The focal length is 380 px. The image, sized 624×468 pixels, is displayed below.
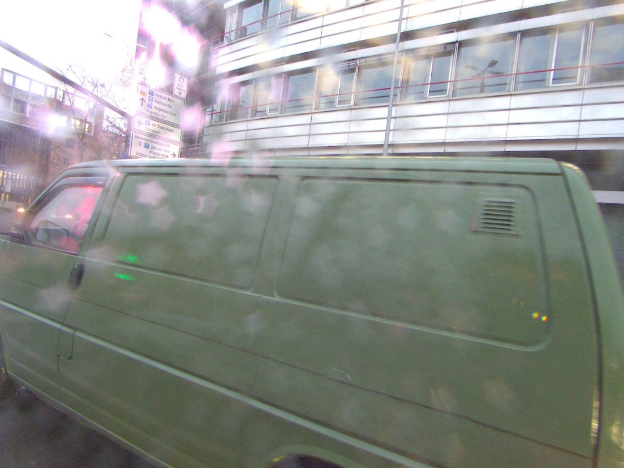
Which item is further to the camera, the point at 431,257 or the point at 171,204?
the point at 171,204

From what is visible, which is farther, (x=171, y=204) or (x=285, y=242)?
(x=171, y=204)

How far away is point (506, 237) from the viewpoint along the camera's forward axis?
121 cm

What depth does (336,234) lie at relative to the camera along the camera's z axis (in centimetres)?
146

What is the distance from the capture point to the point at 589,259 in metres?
1.13

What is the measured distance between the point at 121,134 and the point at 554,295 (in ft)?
54.8

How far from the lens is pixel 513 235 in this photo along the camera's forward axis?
134cm

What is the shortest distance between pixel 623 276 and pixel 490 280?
0.36 metres

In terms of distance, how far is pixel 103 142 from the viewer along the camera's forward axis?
1488 cm

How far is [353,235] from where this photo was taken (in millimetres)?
1394

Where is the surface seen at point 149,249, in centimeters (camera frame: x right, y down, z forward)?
(-85, 8, 197)

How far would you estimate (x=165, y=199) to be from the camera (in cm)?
205

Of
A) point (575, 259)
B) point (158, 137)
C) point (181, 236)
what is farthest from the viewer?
point (158, 137)

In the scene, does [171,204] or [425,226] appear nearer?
[425,226]

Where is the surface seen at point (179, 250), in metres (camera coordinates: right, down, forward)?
(-0.66, 0.08, 1.88)

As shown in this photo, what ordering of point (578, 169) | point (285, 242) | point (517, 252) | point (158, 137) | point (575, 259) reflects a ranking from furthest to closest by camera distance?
point (158, 137) > point (285, 242) > point (578, 169) > point (517, 252) > point (575, 259)

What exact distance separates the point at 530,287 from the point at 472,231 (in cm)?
26

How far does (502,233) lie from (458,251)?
0.22 meters

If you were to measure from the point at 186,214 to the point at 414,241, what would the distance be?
1192 millimetres

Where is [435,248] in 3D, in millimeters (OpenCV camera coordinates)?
(439, 50, 1408)

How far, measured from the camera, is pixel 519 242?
1326mm

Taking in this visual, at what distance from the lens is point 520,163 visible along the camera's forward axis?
1.37m

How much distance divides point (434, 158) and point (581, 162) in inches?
18.2
